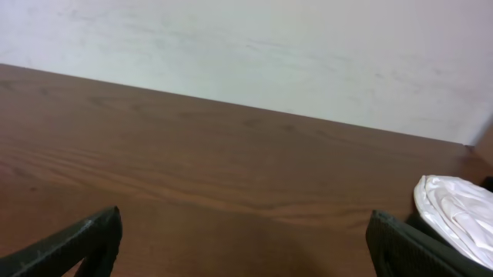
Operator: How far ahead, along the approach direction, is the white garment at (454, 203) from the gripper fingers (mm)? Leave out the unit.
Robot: 217
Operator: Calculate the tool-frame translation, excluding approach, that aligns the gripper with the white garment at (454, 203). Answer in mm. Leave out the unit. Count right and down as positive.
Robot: (304, 165)
